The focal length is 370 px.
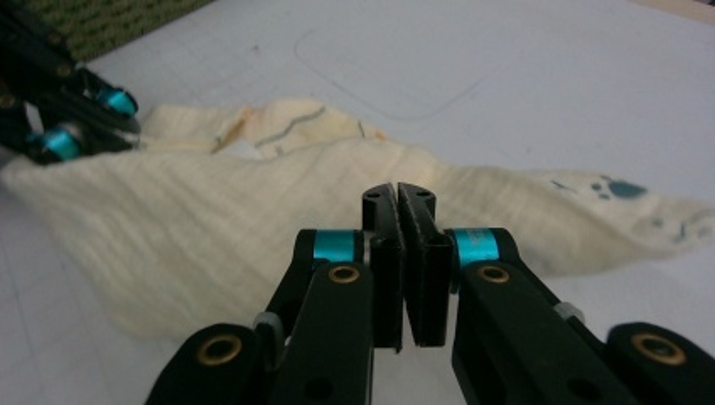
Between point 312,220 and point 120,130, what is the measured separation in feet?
0.321

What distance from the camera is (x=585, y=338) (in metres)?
0.061

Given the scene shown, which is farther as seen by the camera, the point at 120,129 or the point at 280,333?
the point at 120,129

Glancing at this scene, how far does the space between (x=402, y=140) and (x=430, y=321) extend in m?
0.158

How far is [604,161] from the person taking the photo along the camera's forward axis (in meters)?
0.204

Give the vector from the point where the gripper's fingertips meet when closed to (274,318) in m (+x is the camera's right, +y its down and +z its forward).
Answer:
(-0.024, 0.014, -0.046)

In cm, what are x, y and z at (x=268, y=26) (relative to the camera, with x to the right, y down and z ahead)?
(-7.8, -15.5, 32.1)

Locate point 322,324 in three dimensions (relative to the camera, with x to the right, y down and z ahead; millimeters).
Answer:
(-5, 19, 58)

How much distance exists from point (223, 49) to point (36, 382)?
0.836ft

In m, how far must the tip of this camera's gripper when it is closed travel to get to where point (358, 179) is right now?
0.075

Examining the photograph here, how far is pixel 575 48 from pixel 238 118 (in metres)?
0.243

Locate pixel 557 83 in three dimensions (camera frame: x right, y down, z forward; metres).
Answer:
(0.134, -0.079, 0.244)

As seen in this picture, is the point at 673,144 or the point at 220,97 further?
the point at 220,97

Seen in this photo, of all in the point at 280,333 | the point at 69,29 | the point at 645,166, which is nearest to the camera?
the point at 280,333

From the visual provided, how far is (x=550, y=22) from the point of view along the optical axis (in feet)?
0.938

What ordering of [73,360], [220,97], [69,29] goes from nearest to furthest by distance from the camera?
[73,360] < [220,97] < [69,29]

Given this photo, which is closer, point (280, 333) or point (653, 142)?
point (280, 333)

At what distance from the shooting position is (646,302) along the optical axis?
0.518ft

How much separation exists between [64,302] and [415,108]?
225mm

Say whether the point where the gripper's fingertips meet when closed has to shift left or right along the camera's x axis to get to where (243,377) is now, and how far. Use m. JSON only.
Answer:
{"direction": "left", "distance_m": 0.024}

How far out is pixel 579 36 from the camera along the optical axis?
0.273m

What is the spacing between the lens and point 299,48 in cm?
29.7

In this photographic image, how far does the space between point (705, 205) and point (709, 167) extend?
3.4 cm

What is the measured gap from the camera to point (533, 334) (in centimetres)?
5.4

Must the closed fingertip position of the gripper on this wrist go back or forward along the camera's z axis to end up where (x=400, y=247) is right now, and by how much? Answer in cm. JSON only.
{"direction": "back", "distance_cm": 3.2}

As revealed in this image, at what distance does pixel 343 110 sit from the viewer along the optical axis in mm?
247

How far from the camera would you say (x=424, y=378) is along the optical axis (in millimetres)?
149
